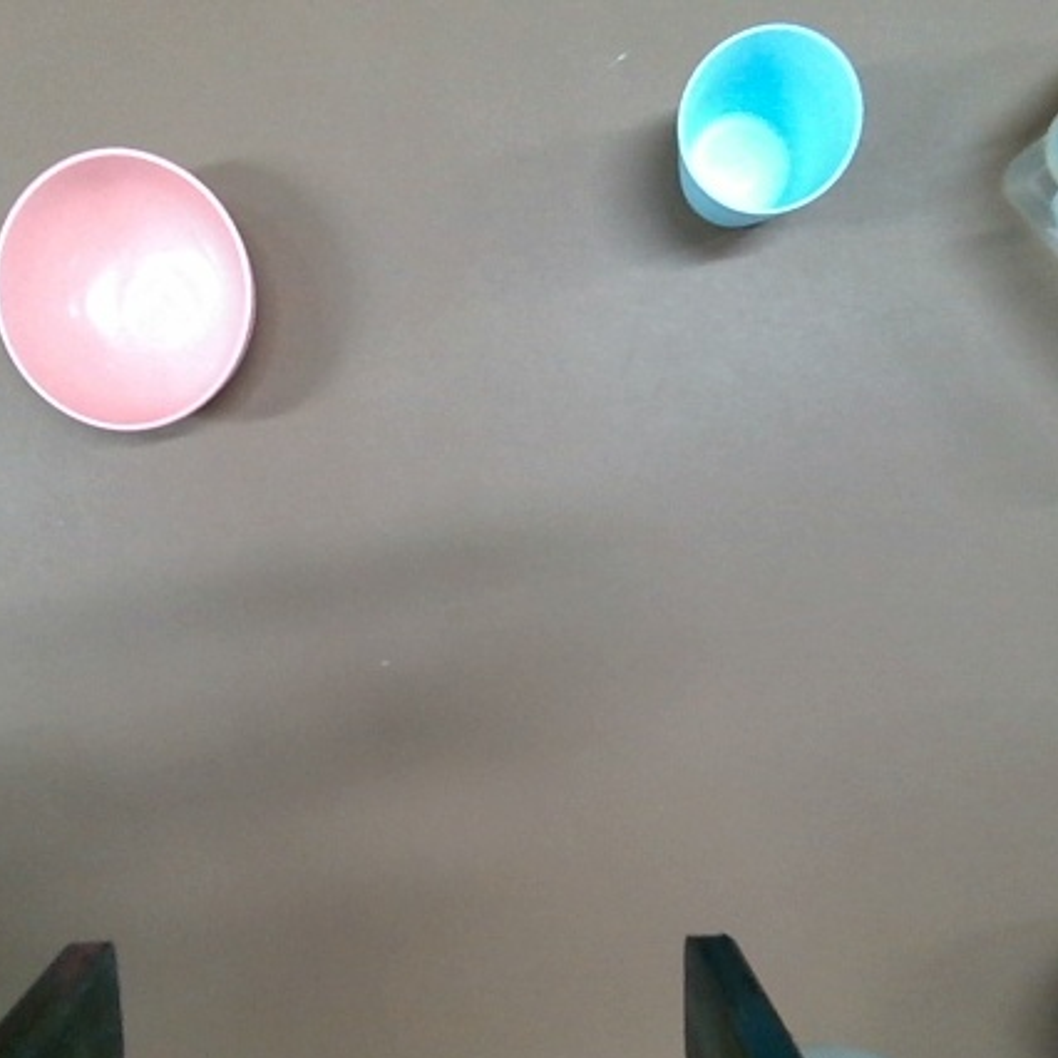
Question: Moving the blue cup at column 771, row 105 toward the pink bowl at column 120, row 279: is that a move to the left or to the right in this view?
Answer: left

Question: Is the width of the pink bowl at column 120, row 279 larger than 28 cm?
Answer: No.

Question: Up or down in the image: which way must the blue cup move to reach the pink bowl at column 120, row 279?
Answer: down

